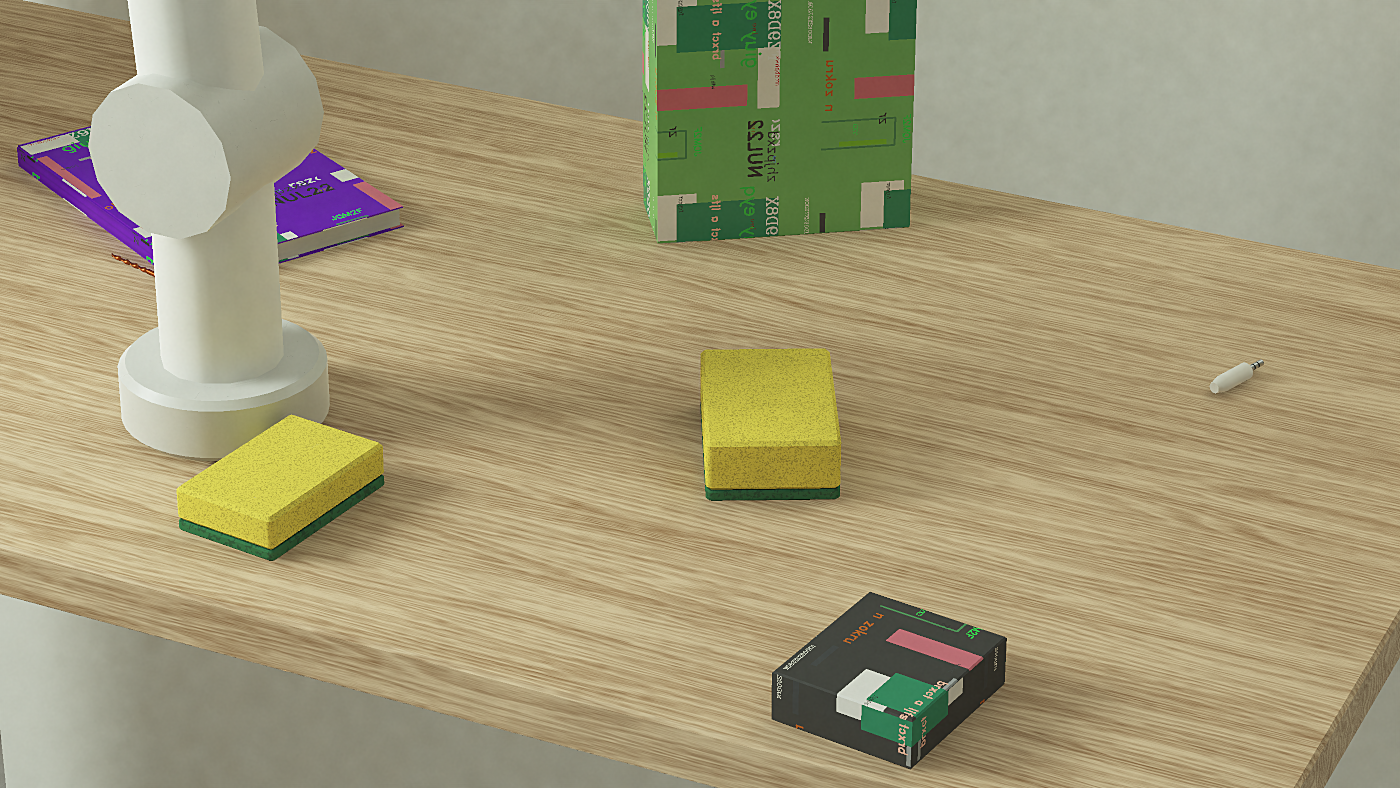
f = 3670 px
depth reading for the box at (889, 679) = 1.65 m
sensor-to-plug at (1234, 376) distance = 1.95 m
farther from lens, pixel (16, 681) or pixel (768, 499) = pixel (16, 681)
the sponge at (769, 425) camera range = 1.84 m
line length the box at (889, 679) to the sponge at (769, 425) = 0.23 m
pixel (228, 393) z distance from camera = 1.87 m
pixel (326, 475) distance from lens = 1.82 m
shallower of pixel (882, 666) and pixel (57, 266) = pixel (882, 666)
